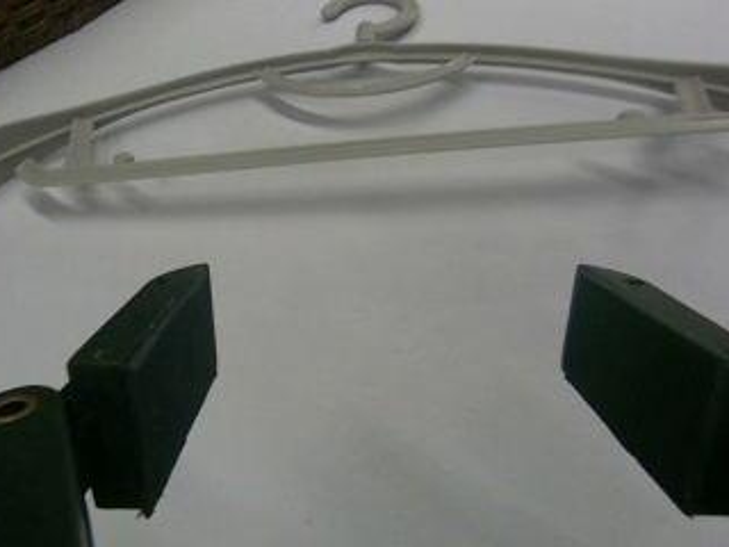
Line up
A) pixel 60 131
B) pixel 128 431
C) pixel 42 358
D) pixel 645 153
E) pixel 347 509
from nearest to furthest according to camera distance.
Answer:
pixel 128 431
pixel 347 509
pixel 42 358
pixel 645 153
pixel 60 131

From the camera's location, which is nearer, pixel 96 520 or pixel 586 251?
pixel 96 520

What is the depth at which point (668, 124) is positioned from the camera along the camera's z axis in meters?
0.20

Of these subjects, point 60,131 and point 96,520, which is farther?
point 60,131

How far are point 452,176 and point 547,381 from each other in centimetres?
10.4

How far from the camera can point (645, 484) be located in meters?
0.16

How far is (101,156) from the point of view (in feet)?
0.87

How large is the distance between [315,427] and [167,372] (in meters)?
0.11

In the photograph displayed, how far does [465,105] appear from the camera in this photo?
26.3 centimetres

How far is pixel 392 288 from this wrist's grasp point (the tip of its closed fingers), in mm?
91

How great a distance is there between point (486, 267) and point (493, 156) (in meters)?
0.07

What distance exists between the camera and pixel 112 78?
0.31 metres

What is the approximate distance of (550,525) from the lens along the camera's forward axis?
15.2 cm

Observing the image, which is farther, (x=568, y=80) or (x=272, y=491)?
(x=568, y=80)

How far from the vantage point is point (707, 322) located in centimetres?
7.8

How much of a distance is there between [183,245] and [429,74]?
0.497ft

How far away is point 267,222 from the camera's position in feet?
0.75

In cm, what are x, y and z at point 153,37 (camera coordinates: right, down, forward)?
(-14.4, -16.2, 33.1)

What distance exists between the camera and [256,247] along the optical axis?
0.723ft

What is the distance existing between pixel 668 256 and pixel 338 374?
139 mm

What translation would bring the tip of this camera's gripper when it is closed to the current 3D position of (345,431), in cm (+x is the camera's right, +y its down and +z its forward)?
(-1.1, 4.9, 6.0)

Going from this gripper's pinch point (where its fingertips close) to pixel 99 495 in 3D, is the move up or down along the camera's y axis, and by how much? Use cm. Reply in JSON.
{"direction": "down", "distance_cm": 2.5}

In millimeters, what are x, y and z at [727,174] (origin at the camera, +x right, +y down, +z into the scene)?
(158, -43, 222)

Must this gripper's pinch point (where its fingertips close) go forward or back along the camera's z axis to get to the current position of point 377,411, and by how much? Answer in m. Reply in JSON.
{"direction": "forward", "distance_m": 0.063}

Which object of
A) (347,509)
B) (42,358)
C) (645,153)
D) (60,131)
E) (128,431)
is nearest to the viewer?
(128,431)

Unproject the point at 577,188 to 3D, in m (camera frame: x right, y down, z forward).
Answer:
(0.095, -0.038, 0.224)

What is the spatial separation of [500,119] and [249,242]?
14.1 centimetres
